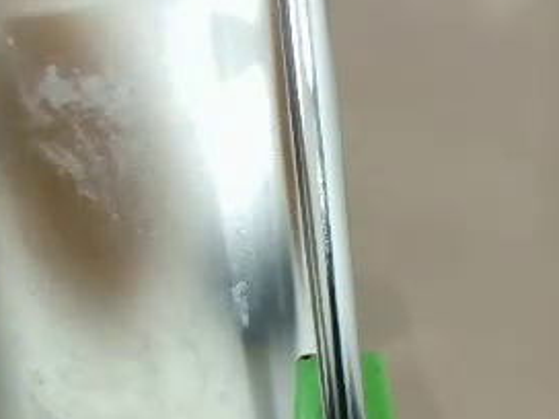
Question: Estimate the distance between the camera and the spot at (539, 101).
Answer: 0.265 m

Question: What is the depth value of the spot at (364, 140)?
Answer: 0.283 m

Question: How much is the distance from the spot at (442, 226) to the spot at (461, 72)?
Answer: 0.061 m

Question: The spot at (539, 358) is how far from the camera?
Answer: 0.294 m

Question: Estimate the distance between the camera and the spot at (461, 72).
Answer: 0.268 m

Question: Report the depth value at the spot at (533, 70).
Answer: 0.262 m

Question: What's the distance from my viewpoint to the spot at (453, 200)?
Answer: 0.283 m

